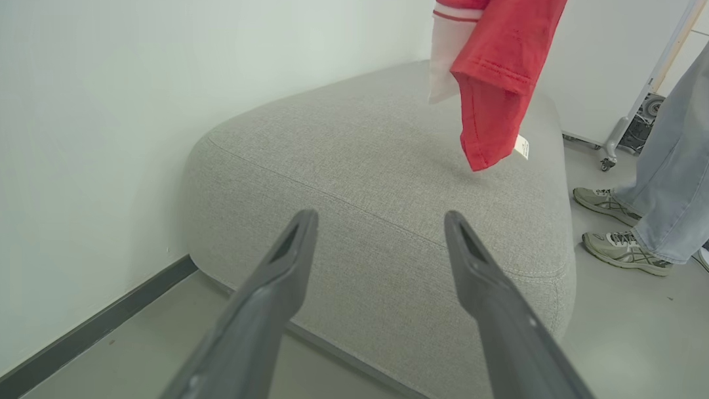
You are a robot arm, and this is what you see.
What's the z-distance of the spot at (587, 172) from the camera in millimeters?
Somewhere near 1341 mm.
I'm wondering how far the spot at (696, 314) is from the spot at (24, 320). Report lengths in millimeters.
It comes to 1358 mm.
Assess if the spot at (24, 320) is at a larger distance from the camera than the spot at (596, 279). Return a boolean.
false
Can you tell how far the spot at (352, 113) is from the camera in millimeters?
The depth is 516 mm.
